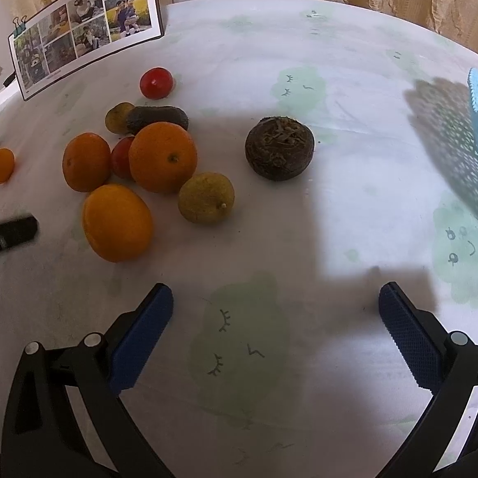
**Question:** To place a cup beside the tomato at pixel 156,83 on the side away from the dark round fruit at pixel 279,149, should it go left or right of the tomato at pixel 156,83 in the image?
**Answer:** left

**Question:** The arm must reach the dark round fruit at pixel 279,149, starting from the yellow-green citrus; which direction across the image is that, right or left?
**Answer:** right

**Question:** Hit the tomato at pixel 156,83 from its right side, as seen in the image: would it move toward the picture's middle?
**Answer:** no

